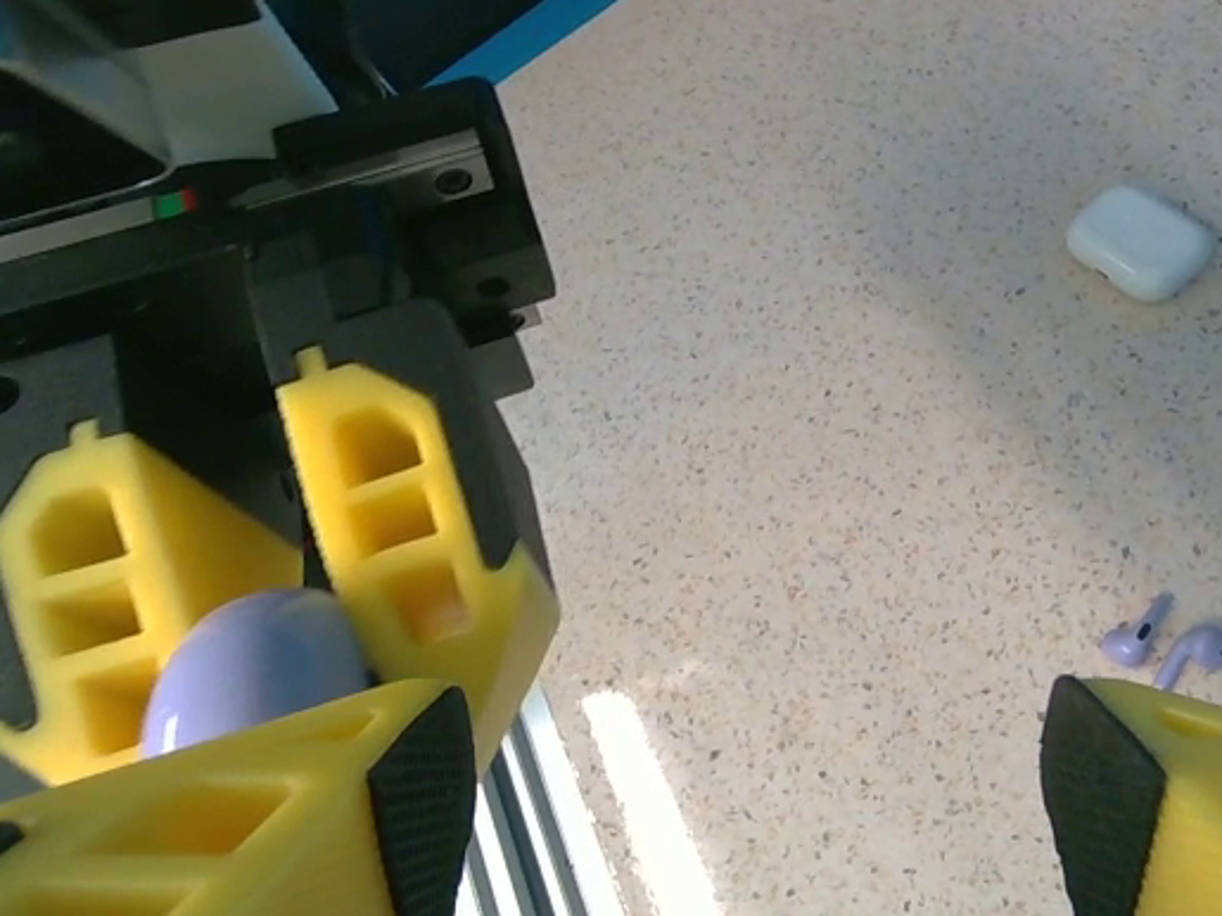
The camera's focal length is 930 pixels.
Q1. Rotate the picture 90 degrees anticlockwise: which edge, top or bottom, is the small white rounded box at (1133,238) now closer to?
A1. Top.

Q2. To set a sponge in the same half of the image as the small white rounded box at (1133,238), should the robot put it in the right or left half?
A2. Right.

